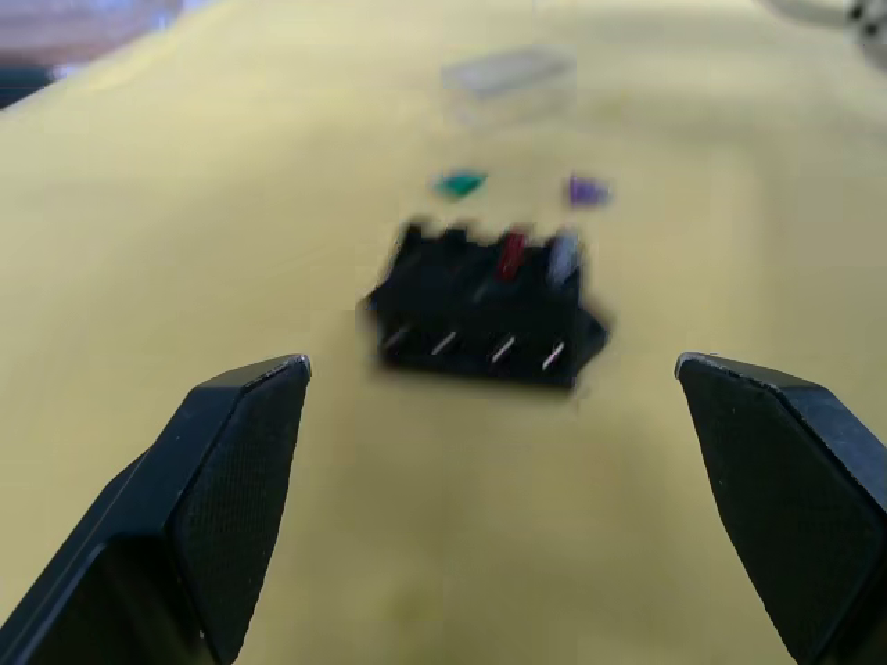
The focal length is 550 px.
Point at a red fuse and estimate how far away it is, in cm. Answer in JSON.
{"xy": [513, 255], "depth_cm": 16.4}
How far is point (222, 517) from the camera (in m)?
0.067
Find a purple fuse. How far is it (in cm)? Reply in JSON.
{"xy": [584, 190], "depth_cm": 24.9}
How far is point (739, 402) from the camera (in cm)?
8.3
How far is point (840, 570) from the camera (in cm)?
6.2
